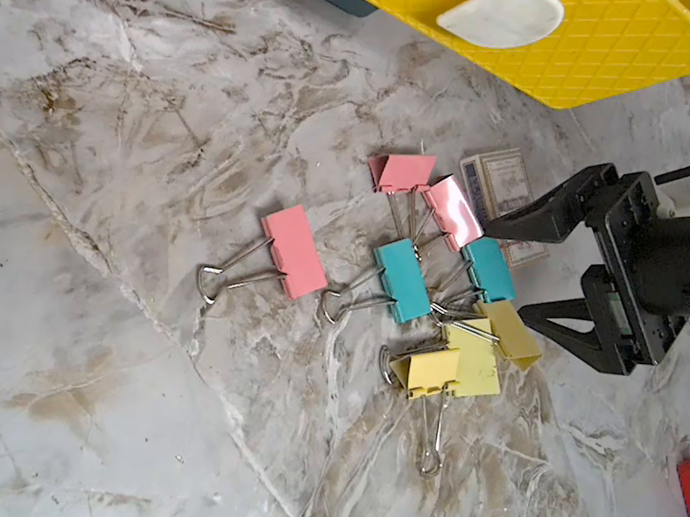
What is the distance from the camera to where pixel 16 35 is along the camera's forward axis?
271 mm

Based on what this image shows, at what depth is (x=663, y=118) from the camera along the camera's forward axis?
78.2cm

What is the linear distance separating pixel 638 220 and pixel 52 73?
0.364m

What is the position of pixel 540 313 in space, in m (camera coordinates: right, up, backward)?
(0.139, -0.038, -0.504)

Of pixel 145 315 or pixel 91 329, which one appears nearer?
pixel 91 329

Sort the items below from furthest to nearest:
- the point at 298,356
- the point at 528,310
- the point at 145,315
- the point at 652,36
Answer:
the point at 528,310
the point at 298,356
the point at 145,315
the point at 652,36

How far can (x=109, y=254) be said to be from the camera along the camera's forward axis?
0.293m

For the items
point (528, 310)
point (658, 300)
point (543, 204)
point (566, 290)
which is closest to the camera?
point (658, 300)

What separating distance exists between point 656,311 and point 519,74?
7.90 inches

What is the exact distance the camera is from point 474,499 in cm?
46.6

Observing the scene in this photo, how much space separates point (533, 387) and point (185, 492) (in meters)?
0.323

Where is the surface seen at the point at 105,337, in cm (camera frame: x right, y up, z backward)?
(-12.4, -3.9, -28.7)

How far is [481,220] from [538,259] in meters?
0.090

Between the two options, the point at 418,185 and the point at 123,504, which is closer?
the point at 123,504

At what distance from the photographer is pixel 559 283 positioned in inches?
22.91

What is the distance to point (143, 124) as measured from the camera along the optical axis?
0.316 metres

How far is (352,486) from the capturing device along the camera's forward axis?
1.279ft

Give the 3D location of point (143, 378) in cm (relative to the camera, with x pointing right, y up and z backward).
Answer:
(-10.8, -6.0, -29.9)

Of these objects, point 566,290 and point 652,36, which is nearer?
point 652,36

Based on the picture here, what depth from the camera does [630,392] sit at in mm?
637

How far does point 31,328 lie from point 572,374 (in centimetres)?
46.4

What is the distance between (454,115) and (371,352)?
0.208 metres

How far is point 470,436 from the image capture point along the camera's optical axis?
47.4 centimetres
